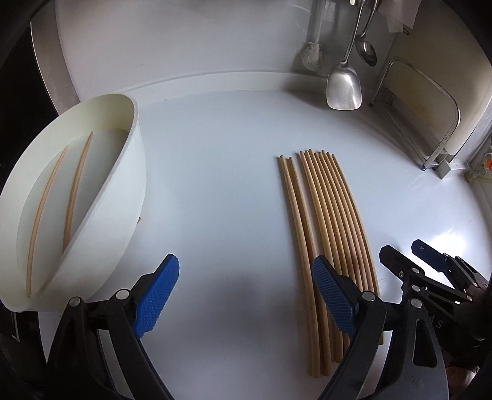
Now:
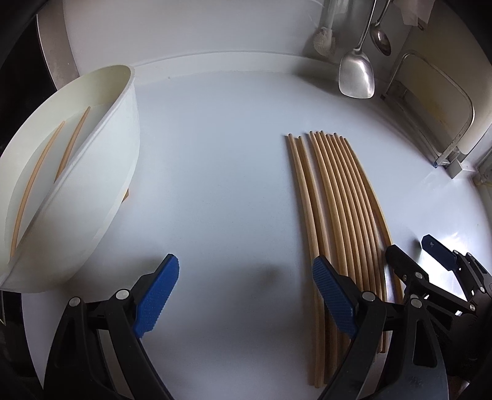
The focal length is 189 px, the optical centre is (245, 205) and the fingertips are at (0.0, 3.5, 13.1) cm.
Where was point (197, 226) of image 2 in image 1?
[204, 243]
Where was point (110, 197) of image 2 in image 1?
[127, 224]
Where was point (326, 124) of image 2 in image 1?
[314, 141]
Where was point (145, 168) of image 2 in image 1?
[153, 193]
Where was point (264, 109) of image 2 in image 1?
[257, 130]
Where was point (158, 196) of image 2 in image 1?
[168, 219]
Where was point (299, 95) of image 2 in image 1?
[289, 113]
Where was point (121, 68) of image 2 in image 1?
[122, 98]
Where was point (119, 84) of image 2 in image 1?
[121, 112]
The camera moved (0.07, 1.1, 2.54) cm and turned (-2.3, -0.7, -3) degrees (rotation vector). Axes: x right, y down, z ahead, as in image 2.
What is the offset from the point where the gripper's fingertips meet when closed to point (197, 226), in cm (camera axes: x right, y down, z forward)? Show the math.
Match in image 1: (204, 243)
Lens distortion: small
Without the rotation = (204, 243) rotated by (2.3, 0.7, 3) degrees = (205, 233)
Disparity in x = 205 - 197 = 8 px, too small to triangulate
Estimated depth: about 14.0 cm
Right of the camera: about -3.7 cm
Down from the camera: about 1.6 cm
Offset = (right, down, depth) - fingertips = (-3.7, 1.6, 14.0) - (0.0, 3.5, 13.1) = (-3.7, -1.9, 0.9) cm
Between the fingers? maybe
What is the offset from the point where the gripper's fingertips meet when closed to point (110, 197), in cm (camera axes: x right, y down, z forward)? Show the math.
Match in image 1: (127, 224)
Lens distortion: too large to triangulate
Estimated depth: about 11.2 cm
Right of the camera: about -9.8 cm
Down from the camera: about -0.6 cm
Offset = (right, down, depth) - fingertips = (-9.8, -0.6, 11.2) - (0.0, 3.5, 13.1) = (-9.8, -4.1, -1.9) cm
Between the fingers? no
